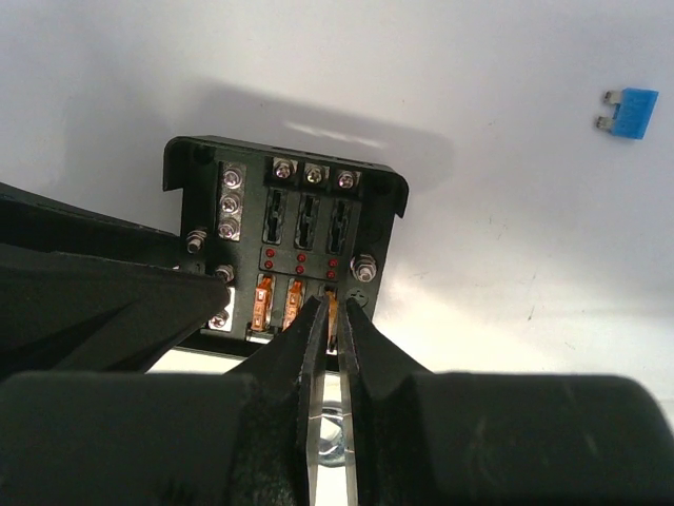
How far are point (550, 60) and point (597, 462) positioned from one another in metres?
0.17

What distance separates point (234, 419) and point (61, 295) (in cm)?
9.5

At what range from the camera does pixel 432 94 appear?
6.53 inches

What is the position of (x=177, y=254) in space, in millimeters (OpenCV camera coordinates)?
(-71, -1, 181)

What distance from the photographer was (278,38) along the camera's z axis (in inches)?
6.33

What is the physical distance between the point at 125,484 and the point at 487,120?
17.4cm

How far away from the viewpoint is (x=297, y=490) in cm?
7.9

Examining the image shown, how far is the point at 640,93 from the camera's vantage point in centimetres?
16.0

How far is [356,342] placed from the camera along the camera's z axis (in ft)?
0.32

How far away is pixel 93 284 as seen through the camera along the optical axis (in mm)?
115

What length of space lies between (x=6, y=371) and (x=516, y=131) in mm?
189

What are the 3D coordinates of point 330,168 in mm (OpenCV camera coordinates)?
(-4, -32, 153)

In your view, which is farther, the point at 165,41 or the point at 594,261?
the point at 594,261

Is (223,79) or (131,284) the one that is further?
(223,79)

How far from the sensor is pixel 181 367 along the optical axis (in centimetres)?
20.8

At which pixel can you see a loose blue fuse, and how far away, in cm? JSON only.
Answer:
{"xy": [630, 113], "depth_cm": 16.3}

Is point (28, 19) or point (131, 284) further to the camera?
point (28, 19)

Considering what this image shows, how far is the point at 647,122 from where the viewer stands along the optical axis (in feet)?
0.54
